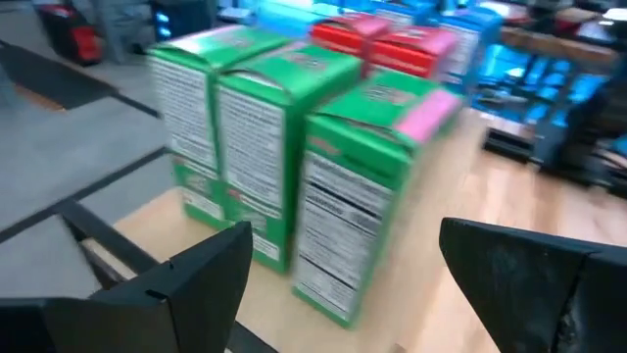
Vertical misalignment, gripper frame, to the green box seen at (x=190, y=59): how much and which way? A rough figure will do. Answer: Up 6 cm.
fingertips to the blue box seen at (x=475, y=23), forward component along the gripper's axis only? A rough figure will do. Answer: 23 cm.
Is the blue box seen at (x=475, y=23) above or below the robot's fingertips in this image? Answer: Above.
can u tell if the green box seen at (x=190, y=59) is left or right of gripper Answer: Left.
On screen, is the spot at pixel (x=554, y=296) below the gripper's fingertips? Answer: Yes.
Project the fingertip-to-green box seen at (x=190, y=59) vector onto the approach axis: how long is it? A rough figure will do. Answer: 7 cm.
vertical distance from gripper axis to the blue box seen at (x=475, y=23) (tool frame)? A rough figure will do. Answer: Up 9 cm.
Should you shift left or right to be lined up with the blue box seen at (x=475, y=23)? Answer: Right.
